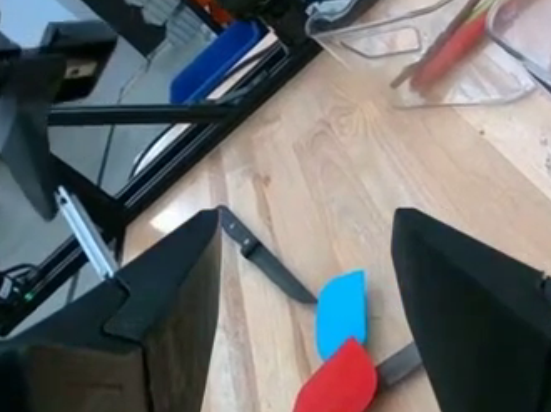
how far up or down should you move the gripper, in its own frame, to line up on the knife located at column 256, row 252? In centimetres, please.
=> Move the gripper 20.9 cm down.
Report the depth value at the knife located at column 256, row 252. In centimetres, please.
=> 48.0 cm.
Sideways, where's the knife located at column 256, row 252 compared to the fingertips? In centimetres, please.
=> About 0.8 cm left, I think.
